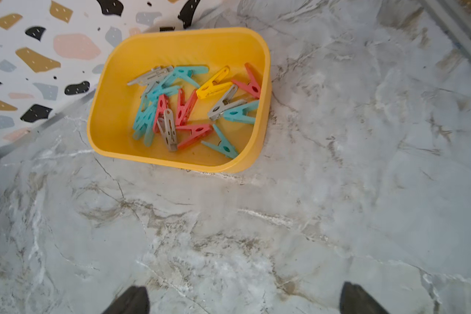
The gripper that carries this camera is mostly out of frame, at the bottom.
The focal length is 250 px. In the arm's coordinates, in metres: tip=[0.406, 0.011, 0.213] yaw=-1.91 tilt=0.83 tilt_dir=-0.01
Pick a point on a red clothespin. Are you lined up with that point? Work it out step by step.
Red clothespin: at (200, 131)
Going straight down, the gripper lands at: (307, 262)
Offset right in the picture ~ -0.129 m
Offset up in the picture ~ 0.151 m
Picture right, in the arm's axes = (cos(yaw), sin(yaw)) = (cos(-1.91), sin(-1.91)) = (-0.333, -0.943)
Picture up, in the arm's axes = (-sin(yaw), cos(yaw)) = (0.943, -0.333)
Move = offset right * picture right + offset up * picture up = -0.129 * (-0.333, -0.943) + 0.151 * (0.943, -0.333) = (0.185, 0.071) m
New position = tip + move = (0.406, 0.011) + (0.185, 0.071) = (0.591, 0.082) m
Distance to move = sqrt(0.185**2 + 0.071**2) = 0.198 m
Lined up (within 0.02 m)? 0.198 >= 0.02, so no
